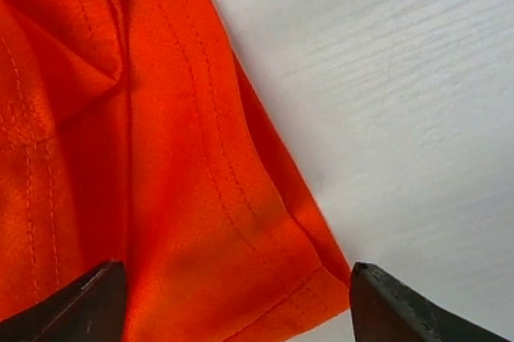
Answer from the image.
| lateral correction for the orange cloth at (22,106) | left |
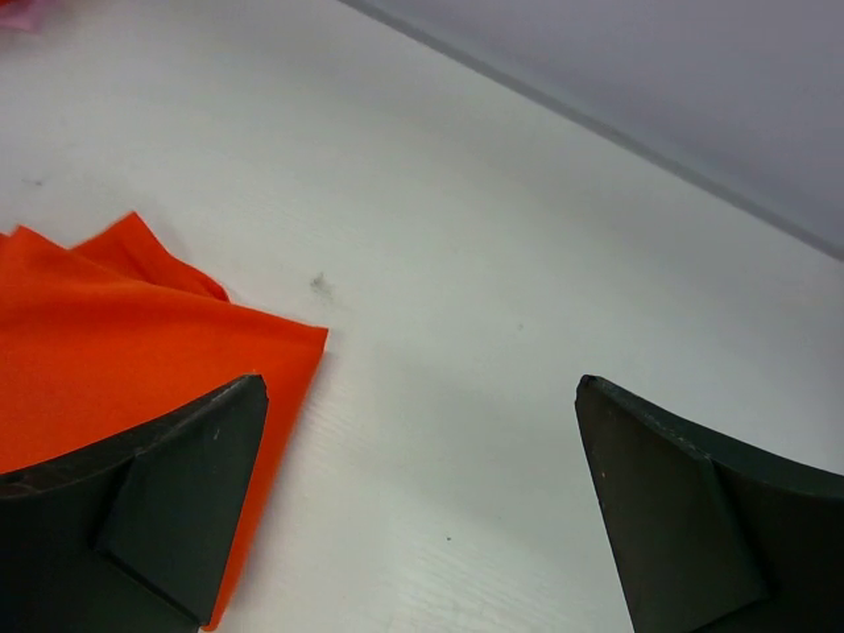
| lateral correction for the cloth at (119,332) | left |
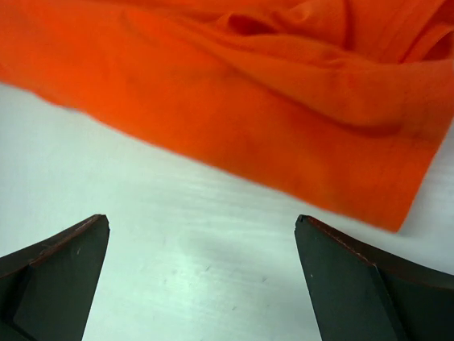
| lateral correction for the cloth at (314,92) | right |
